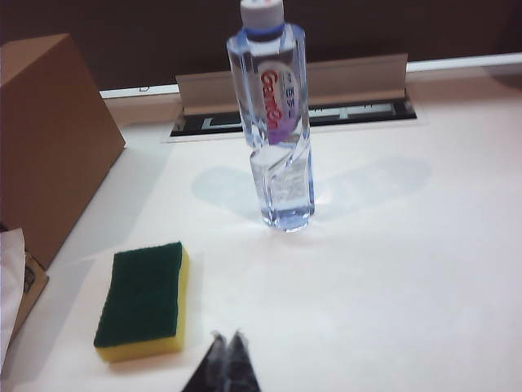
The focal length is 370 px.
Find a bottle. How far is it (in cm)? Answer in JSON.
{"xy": [267, 48], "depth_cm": 27.5}
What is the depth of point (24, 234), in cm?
38.5
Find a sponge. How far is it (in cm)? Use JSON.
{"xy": [142, 320], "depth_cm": 32.1}
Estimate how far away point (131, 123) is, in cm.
63.1
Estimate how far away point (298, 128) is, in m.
0.32
